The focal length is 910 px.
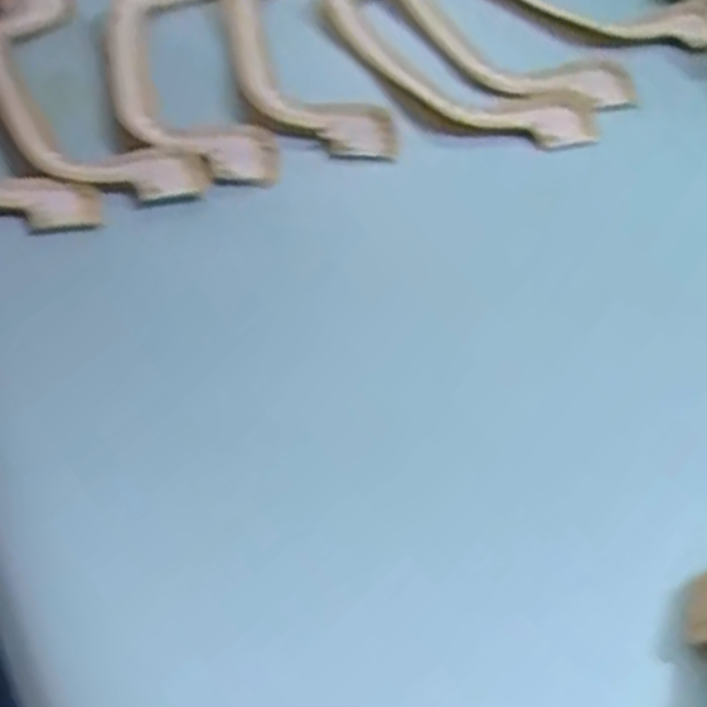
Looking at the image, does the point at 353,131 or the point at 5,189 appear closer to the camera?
the point at 5,189

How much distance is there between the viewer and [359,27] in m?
0.65

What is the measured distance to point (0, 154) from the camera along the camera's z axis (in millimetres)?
704

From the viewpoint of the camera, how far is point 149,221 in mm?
494

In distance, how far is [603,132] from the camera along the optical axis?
22.13 inches

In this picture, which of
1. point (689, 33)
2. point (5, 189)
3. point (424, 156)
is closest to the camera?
point (5, 189)

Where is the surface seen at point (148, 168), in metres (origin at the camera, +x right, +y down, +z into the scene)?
(-0.116, -0.105, 0.515)

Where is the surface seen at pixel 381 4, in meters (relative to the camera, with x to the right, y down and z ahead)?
(0.019, -0.251, 0.671)

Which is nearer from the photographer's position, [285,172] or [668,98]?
[285,172]

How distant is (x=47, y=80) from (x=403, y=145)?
0.725ft

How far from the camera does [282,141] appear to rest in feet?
1.74

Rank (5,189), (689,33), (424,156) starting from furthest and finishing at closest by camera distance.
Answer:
(689,33) > (424,156) > (5,189)

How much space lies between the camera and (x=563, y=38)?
0.68 metres

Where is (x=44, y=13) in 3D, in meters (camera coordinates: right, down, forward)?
(-0.219, -0.241, 0.647)

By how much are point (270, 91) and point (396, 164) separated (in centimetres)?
9.9

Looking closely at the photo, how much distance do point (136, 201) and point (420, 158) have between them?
166 mm

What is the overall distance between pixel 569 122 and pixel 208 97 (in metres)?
0.23

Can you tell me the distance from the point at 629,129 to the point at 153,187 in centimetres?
28.7

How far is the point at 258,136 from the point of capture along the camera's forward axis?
0.52 metres

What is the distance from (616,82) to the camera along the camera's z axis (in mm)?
593

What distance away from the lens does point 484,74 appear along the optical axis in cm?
62.7

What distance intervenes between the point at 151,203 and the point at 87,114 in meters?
0.13

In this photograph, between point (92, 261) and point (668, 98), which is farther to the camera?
point (668, 98)
